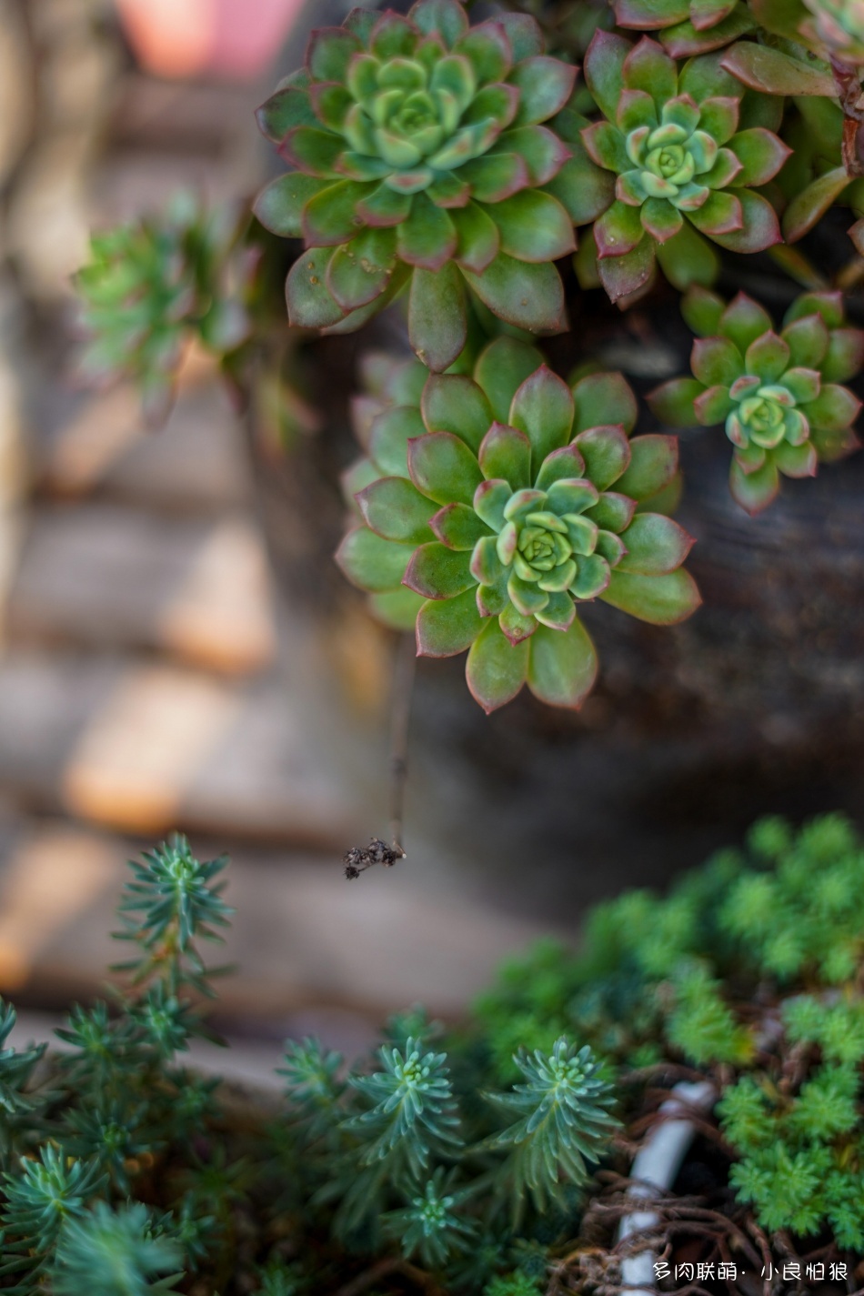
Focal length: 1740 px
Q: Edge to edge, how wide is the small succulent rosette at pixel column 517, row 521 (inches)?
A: The small succulent rosette at pixel column 517, row 521 is approximately 2.3 inches in width.
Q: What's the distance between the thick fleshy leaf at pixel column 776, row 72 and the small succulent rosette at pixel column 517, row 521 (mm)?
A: The thick fleshy leaf at pixel column 776, row 72 and the small succulent rosette at pixel column 517, row 521 sit about 85 millimeters from each other.
